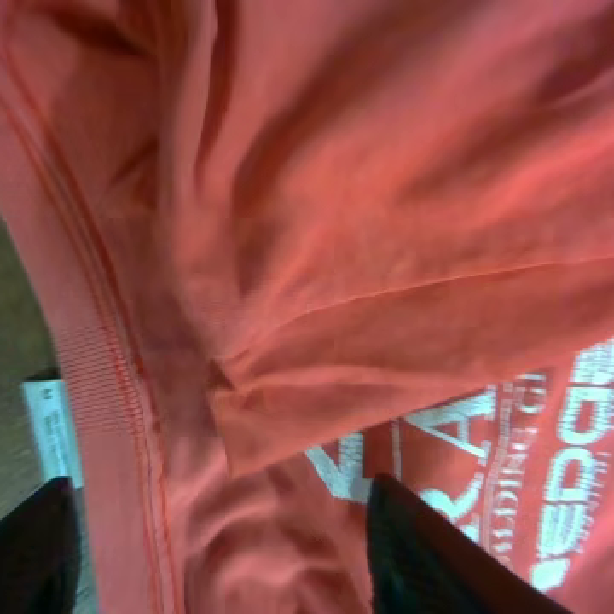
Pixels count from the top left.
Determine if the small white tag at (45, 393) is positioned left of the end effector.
Yes.
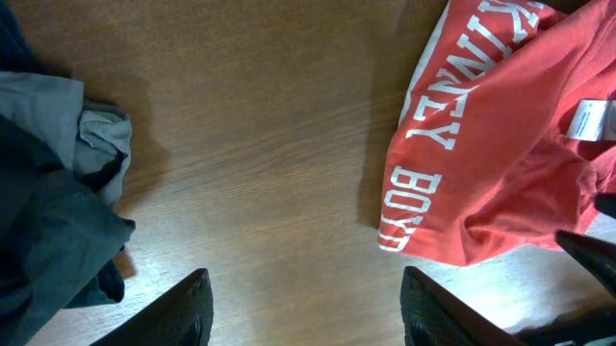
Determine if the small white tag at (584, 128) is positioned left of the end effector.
No.
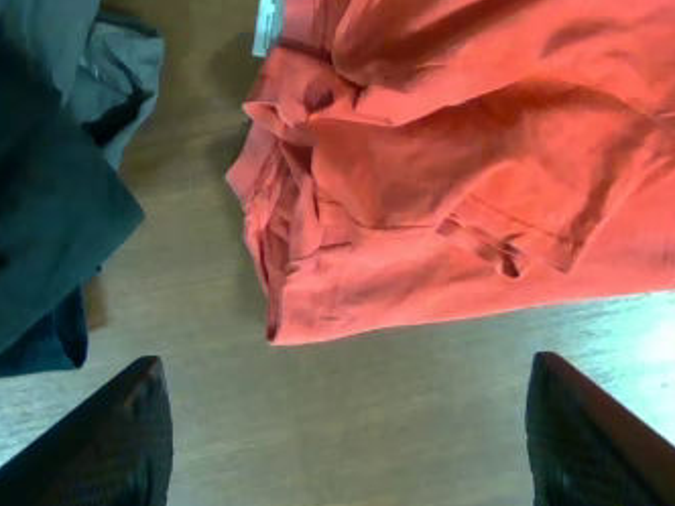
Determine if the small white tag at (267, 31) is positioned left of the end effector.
Yes.
